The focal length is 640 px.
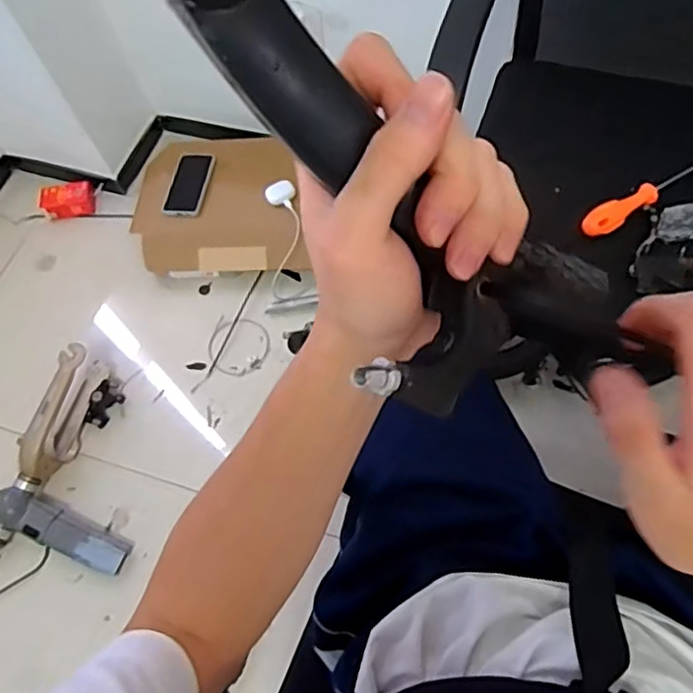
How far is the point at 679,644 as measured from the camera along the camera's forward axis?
432 mm

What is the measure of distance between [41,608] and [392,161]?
111.4 cm

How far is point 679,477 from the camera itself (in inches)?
10.03

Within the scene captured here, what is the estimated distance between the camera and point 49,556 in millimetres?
1102

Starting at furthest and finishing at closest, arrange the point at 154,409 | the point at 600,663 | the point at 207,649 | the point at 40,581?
the point at 154,409, the point at 40,581, the point at 600,663, the point at 207,649

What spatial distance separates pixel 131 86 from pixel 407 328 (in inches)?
54.47

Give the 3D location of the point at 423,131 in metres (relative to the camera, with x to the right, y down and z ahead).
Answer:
(0.025, -0.070, 0.207)

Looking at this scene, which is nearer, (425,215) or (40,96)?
(425,215)

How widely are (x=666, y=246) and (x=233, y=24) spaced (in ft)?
2.18

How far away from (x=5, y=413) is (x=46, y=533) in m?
0.30

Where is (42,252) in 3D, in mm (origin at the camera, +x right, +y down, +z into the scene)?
(-663, -206, 1424)

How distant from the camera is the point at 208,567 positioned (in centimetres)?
34.4

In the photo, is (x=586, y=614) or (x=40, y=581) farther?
(x=40, y=581)

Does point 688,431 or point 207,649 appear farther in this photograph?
point 207,649

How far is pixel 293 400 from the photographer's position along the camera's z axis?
290 mm

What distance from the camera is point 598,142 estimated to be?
2.789ft

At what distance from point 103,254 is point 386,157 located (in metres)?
1.29

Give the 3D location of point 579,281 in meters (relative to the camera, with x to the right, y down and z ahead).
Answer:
(0.111, -0.031, 0.301)

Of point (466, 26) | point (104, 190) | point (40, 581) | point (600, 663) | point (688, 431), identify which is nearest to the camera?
point (688, 431)

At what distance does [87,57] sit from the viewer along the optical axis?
132.3 cm

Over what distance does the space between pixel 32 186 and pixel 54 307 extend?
405 millimetres

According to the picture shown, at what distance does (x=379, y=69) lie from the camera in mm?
224

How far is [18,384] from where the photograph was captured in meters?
1.29
